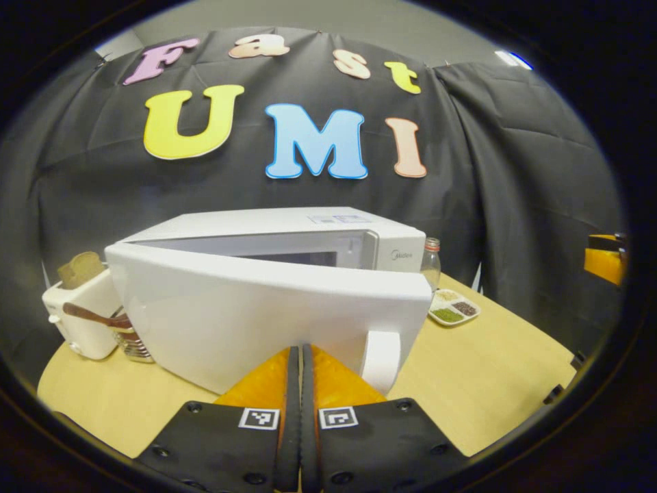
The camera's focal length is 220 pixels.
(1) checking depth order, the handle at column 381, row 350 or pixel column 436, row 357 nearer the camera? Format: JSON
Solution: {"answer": "handle at column 381, row 350"}
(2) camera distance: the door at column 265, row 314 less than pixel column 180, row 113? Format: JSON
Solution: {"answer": true}
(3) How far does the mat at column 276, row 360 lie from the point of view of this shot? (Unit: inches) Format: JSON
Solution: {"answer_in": null}
